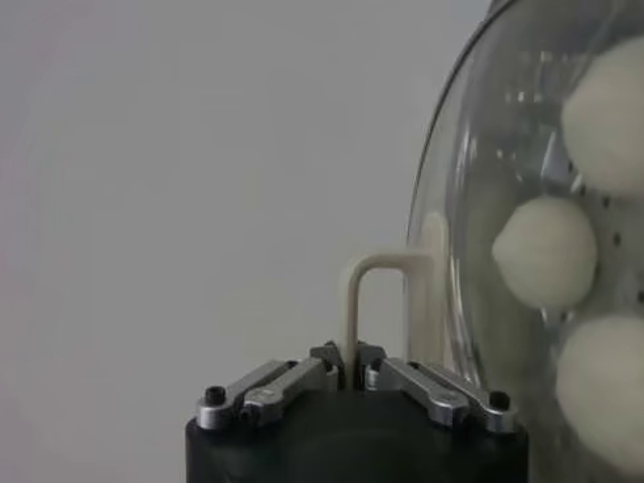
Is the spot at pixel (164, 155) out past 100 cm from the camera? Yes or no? No.
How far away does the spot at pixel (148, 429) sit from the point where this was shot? About 53.1 cm.
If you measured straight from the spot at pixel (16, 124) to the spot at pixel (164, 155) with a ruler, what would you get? About 16.8 cm.
